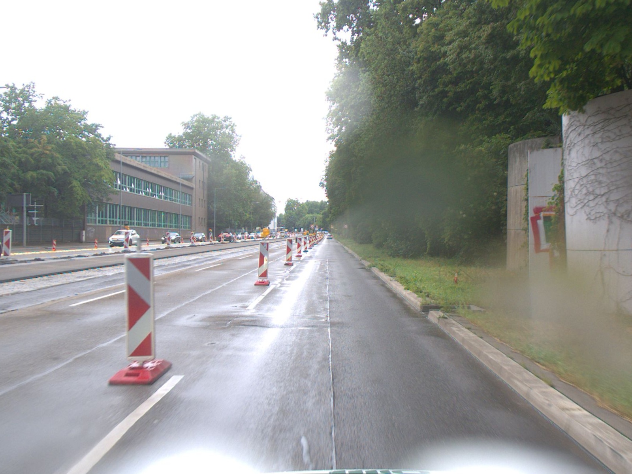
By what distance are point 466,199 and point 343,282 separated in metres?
7.32

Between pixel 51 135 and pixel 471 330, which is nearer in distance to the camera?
pixel 471 330

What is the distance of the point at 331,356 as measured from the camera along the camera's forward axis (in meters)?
8.11

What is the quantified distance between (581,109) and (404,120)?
22.2 meters

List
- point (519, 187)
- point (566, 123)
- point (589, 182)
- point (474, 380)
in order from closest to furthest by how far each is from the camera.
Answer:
point (474, 380)
point (589, 182)
point (566, 123)
point (519, 187)

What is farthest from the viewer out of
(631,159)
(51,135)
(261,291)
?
(51,135)

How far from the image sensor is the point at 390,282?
65.7 ft

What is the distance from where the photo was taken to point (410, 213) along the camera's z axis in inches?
1261

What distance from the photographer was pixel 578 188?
13.7m

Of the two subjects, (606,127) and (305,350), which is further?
(606,127)

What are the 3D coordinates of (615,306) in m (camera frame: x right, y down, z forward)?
(6.07, 1.35, 12.67)

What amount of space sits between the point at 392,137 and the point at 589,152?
21.8m

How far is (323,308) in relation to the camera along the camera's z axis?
517 inches

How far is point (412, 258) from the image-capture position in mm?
29202

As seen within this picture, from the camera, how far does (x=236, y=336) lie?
31.2 feet

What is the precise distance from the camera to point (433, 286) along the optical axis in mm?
15884

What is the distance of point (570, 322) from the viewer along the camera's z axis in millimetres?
10393

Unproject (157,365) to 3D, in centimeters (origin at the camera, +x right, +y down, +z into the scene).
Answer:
(-168, 131, 688)

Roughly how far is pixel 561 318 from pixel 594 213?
10.2 ft

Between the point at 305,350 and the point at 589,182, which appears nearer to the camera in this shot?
the point at 305,350

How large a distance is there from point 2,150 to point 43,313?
45418 mm

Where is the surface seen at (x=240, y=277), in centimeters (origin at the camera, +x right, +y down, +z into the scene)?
(-254, 130, 2176)

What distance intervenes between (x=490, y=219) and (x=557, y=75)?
41.9ft
